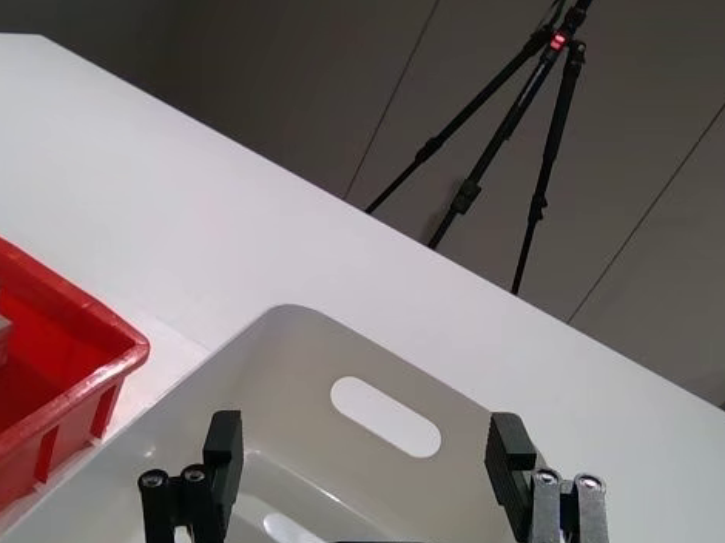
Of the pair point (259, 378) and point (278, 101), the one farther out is point (278, 101).
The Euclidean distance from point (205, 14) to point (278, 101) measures 12 inches.
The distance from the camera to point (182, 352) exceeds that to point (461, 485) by 5 inches.
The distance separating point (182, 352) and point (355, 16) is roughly 51 inches.
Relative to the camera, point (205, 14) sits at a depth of 66 inches.
